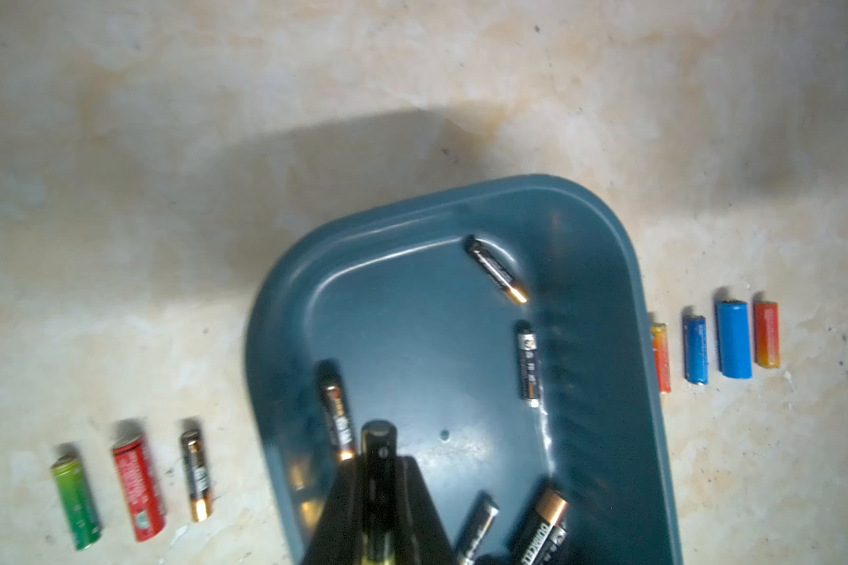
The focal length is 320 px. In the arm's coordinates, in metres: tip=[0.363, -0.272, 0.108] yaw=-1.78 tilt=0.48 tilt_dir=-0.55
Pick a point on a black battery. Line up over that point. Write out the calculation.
Black battery: at (378, 441)
Where the gripper would land: (387, 471)
Offset right in the picture ≈ -0.005 m
Offset up in the picture ≈ 0.013 m
Picture right, in the arm's axes = (cos(yaw), sin(yaw)) = (cos(-1.78), sin(-1.78)) = (-0.208, -0.978)
Picture up, in the arm's axes = (-sin(yaw), cos(yaw)) = (0.978, -0.208)
Move = offset right × picture right + offset up × picture up = -0.005 × (-0.208, -0.978) + 0.013 × (0.978, -0.208) = (0.014, 0.002) m
Goal = tip + move = (0.363, -0.272) + (0.014, 0.002) = (0.377, -0.270) m
Distance to move = √(0.014² + 0.002²) = 0.014 m
Lined up before moving (within 0.02 m)? 0.014 < 0.02, so yes
